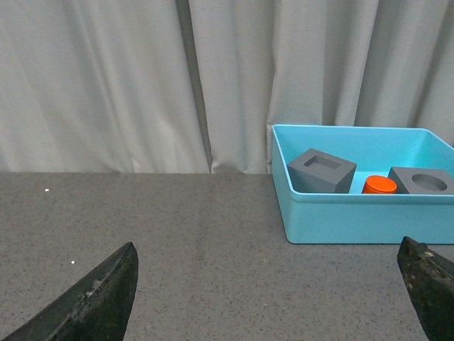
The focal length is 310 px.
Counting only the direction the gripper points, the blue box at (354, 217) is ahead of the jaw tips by 28.8 cm.
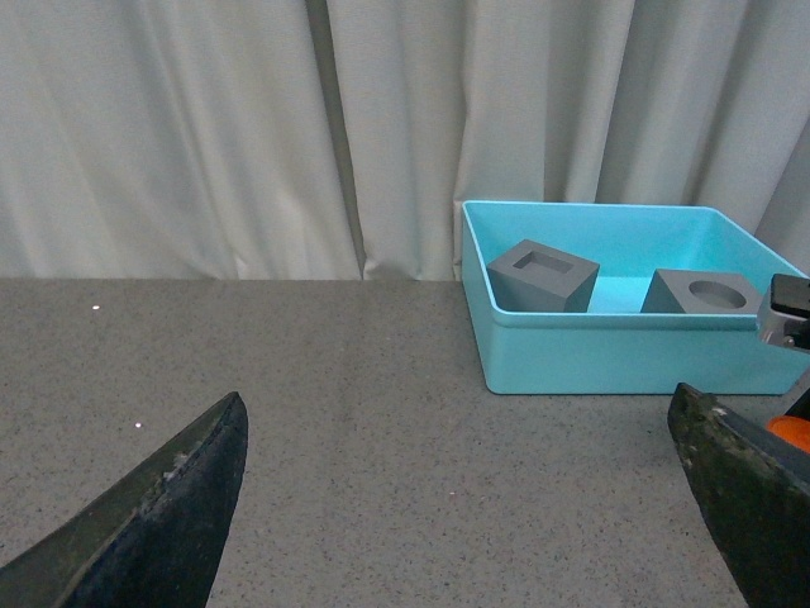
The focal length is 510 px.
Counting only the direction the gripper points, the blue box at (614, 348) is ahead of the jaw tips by 28.8 cm.
